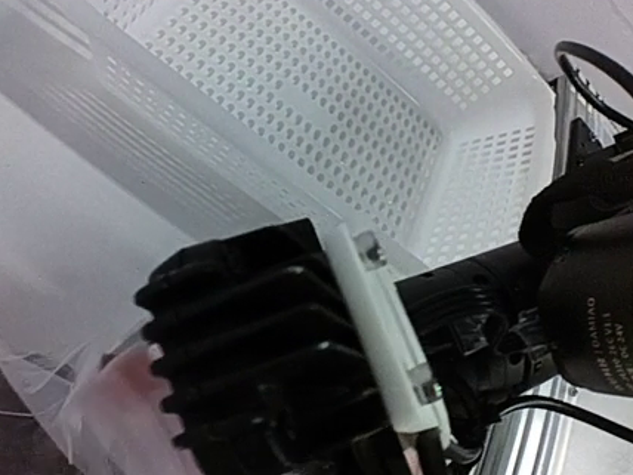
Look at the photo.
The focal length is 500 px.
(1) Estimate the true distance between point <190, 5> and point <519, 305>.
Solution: 331 millimeters
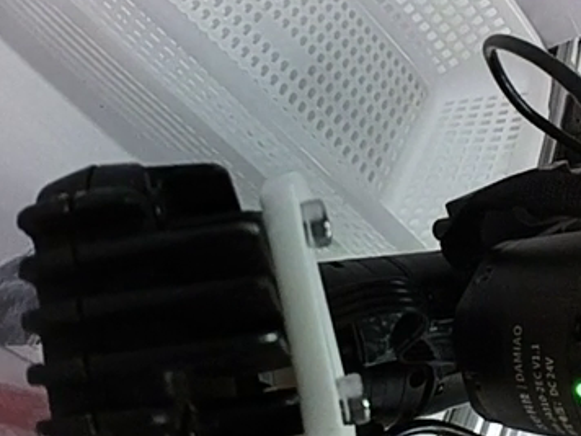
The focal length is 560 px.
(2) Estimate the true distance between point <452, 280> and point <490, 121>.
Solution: 289 millimeters
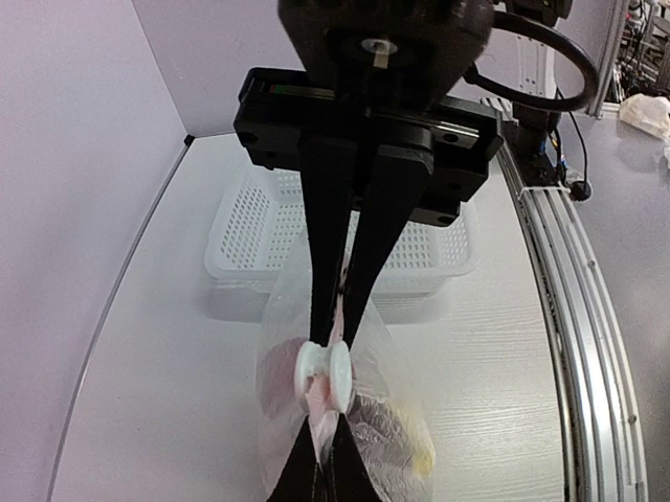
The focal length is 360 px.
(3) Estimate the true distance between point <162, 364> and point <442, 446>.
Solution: 399 millimeters
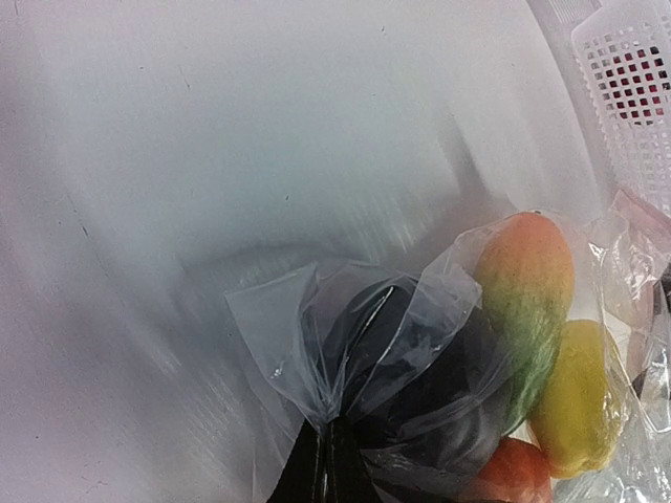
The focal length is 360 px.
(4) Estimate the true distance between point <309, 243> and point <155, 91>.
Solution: 89 millimeters
